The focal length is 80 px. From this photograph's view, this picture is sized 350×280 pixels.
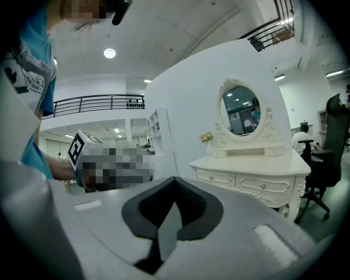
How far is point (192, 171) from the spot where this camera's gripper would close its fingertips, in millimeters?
831

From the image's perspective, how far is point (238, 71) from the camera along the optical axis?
60.4 cm

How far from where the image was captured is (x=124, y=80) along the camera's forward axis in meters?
3.490

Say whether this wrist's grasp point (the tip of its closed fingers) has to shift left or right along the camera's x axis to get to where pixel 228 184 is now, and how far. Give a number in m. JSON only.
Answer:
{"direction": "right", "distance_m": 0.418}

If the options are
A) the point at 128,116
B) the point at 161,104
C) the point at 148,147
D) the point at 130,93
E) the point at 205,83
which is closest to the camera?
the point at 205,83

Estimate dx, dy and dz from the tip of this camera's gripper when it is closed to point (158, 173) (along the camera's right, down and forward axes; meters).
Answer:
(-0.357, 0.766, 1.647)

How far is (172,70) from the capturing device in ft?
5.194

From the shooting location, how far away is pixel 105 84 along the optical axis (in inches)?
116.72

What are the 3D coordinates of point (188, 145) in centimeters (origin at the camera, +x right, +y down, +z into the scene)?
(23.9, 15.6, 147.8)

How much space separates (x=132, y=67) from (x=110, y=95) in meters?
1.873

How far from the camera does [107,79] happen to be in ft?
9.787

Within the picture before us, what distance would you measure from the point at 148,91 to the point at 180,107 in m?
2.365

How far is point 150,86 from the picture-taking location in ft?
9.082

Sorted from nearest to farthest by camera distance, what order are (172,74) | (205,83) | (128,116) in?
(205,83) < (172,74) < (128,116)

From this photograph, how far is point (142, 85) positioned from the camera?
4197mm

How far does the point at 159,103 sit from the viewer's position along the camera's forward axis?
2266 millimetres

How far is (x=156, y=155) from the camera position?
6.434 ft

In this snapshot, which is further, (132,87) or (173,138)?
(132,87)

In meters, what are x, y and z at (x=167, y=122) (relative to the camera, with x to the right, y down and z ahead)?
(-0.193, -0.343, 1.961)

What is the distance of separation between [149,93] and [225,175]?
11.060 ft

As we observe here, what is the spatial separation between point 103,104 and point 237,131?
451.4cm

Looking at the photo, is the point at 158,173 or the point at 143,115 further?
the point at 143,115

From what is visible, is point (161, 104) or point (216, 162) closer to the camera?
point (216, 162)

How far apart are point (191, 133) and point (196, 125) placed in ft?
0.555

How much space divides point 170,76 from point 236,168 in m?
2.088

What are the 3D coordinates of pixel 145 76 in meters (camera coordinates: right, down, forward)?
(-1.651, -3.391, 3.927)

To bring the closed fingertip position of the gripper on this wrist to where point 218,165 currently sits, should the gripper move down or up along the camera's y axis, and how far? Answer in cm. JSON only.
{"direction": "down", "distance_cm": 18.6}
